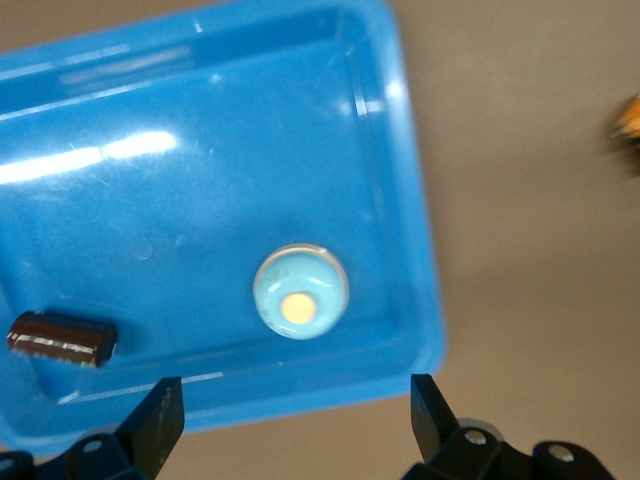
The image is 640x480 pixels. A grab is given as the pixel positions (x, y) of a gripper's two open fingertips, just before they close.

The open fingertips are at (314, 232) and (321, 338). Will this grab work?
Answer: Yes

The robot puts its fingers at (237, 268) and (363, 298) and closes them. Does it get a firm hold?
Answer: Yes

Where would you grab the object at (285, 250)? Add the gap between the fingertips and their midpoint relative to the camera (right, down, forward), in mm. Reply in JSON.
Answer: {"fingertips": [[239, 275], [359, 296]], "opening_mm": 84, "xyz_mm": [-15, 31, 268]}

